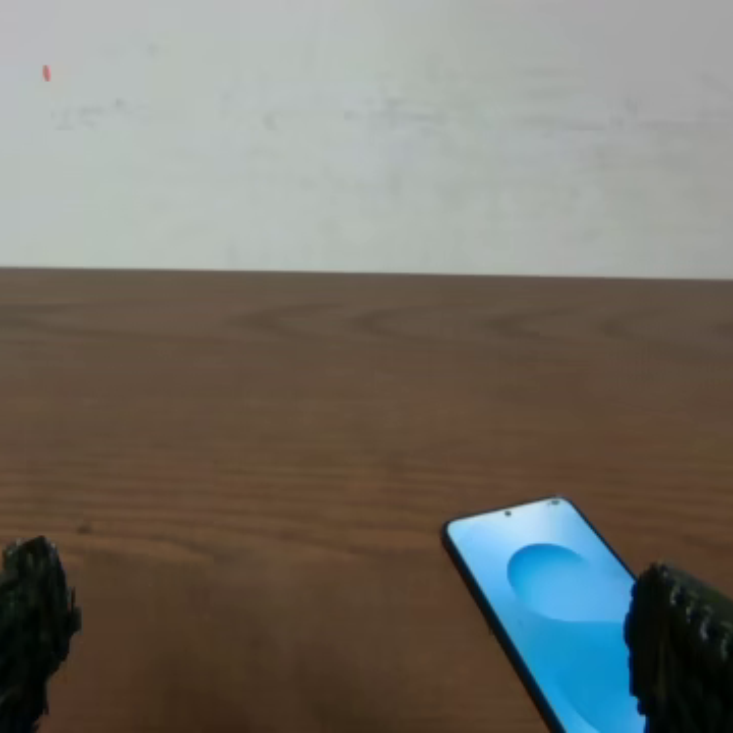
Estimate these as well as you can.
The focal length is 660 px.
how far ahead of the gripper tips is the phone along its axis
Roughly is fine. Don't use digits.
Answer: one hundred sixty millimetres
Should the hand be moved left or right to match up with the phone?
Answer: right
